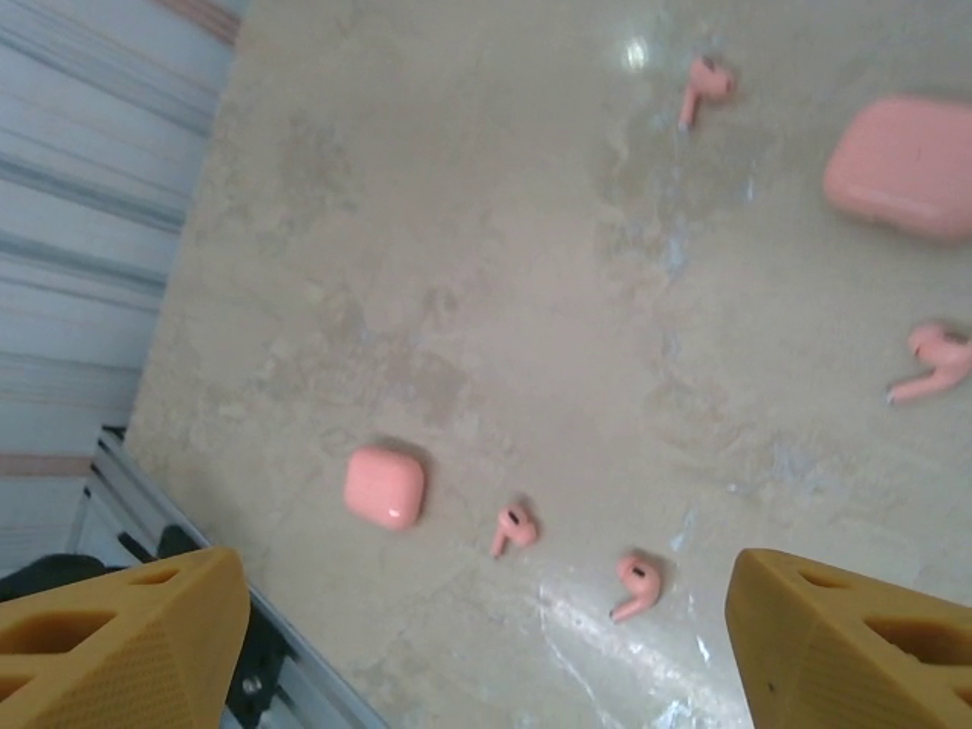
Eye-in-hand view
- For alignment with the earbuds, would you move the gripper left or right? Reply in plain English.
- I'd say right.
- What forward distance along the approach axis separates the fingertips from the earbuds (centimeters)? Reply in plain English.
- Roughly 16.7cm.
